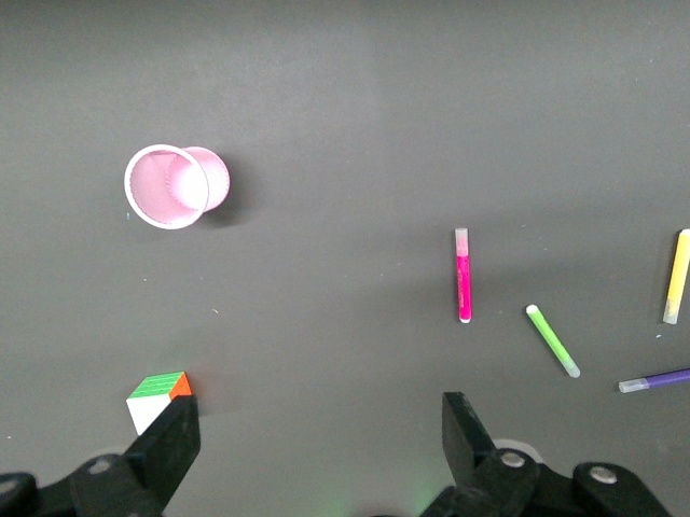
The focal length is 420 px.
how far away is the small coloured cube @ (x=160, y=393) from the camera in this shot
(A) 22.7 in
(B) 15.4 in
A
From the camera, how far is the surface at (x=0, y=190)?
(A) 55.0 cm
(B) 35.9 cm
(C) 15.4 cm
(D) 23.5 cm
A
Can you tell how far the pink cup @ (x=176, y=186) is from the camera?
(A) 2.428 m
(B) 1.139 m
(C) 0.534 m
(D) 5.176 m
C
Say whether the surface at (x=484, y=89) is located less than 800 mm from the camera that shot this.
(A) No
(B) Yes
B
